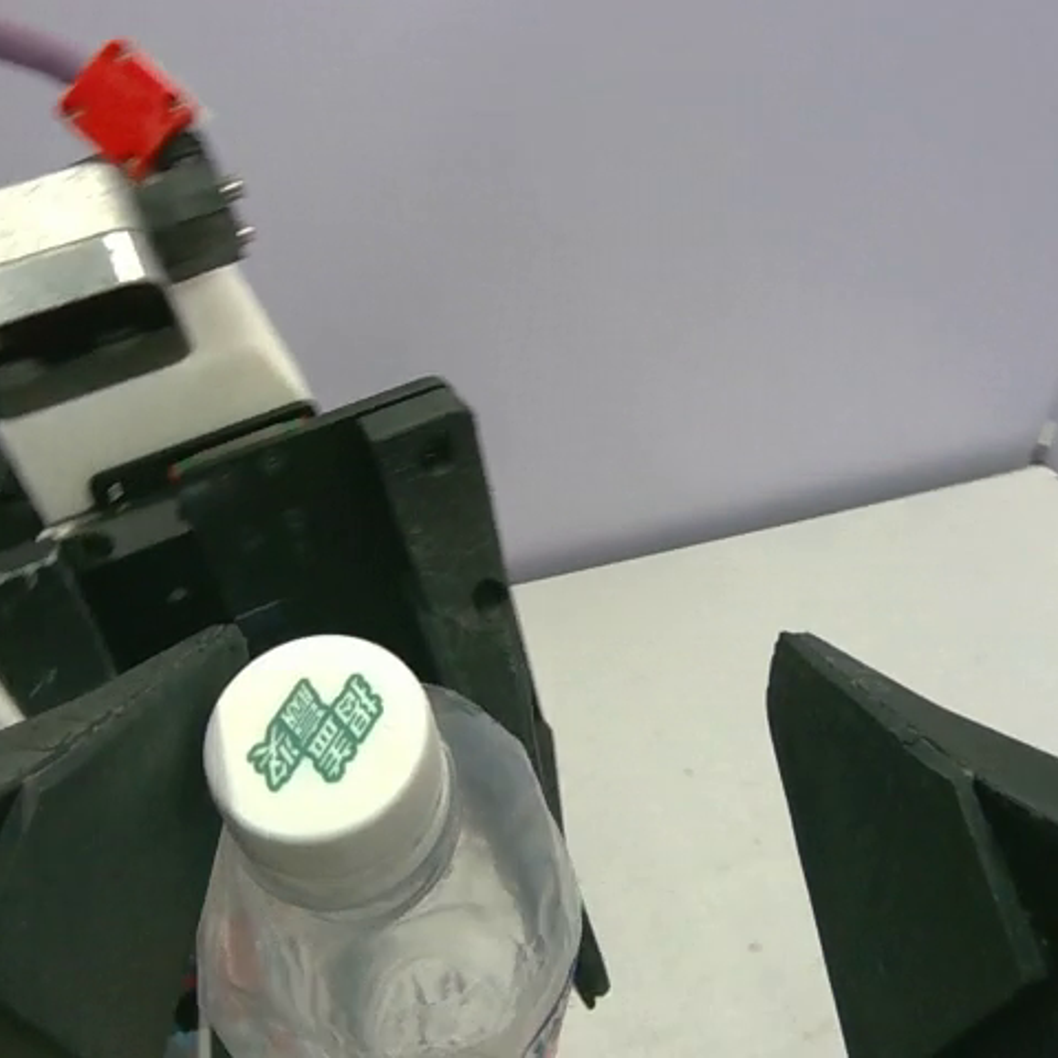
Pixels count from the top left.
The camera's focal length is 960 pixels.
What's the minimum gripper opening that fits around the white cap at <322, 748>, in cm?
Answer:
2.7 cm
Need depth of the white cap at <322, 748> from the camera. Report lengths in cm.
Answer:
11.7 cm
